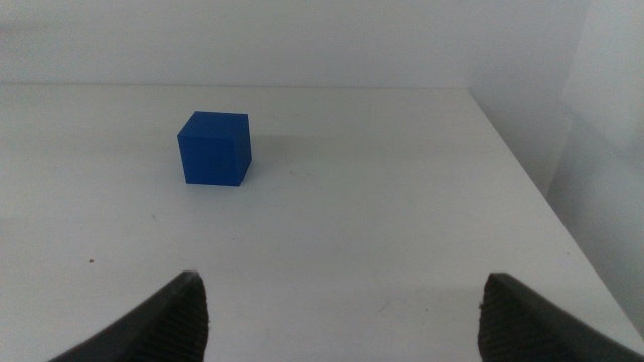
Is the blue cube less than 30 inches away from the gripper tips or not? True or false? true
